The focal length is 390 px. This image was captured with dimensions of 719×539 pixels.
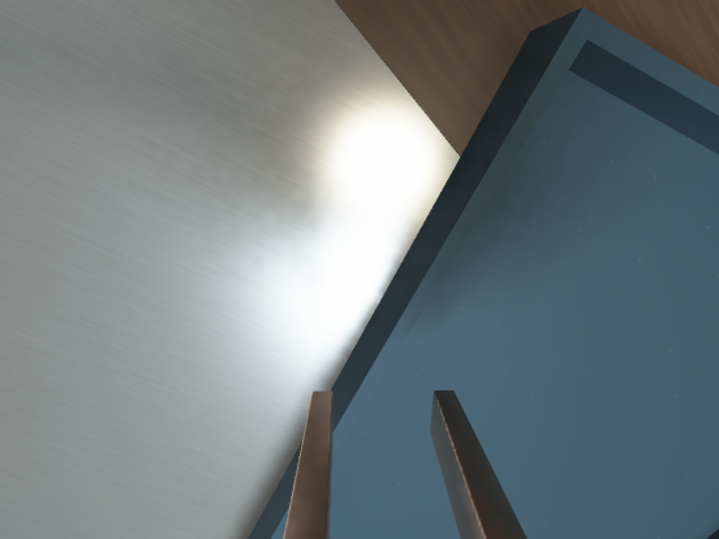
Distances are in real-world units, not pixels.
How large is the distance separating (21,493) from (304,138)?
190 millimetres

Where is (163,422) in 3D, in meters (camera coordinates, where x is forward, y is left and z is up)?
(0.150, 0.075, -0.058)

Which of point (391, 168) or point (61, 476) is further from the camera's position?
point (61, 476)

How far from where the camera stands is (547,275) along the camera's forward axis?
122 mm

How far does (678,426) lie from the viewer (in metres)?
0.145

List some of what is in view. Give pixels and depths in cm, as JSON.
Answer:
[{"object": "tray", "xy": [573, 330], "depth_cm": 13.0}]

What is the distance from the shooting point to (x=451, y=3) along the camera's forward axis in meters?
0.097

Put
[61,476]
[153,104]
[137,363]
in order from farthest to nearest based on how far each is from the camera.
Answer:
[61,476] → [137,363] → [153,104]

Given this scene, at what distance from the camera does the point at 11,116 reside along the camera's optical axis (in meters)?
0.107

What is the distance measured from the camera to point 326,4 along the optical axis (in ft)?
0.322

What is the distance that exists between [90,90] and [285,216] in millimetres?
63

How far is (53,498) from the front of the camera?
165mm

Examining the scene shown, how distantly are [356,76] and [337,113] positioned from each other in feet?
0.035

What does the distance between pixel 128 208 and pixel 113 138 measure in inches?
0.81

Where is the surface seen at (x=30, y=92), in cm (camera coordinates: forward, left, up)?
(10.5, 9.1, 4.9)

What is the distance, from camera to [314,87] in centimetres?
10.5

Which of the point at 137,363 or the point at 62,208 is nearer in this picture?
the point at 62,208

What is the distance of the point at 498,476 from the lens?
0.155 metres
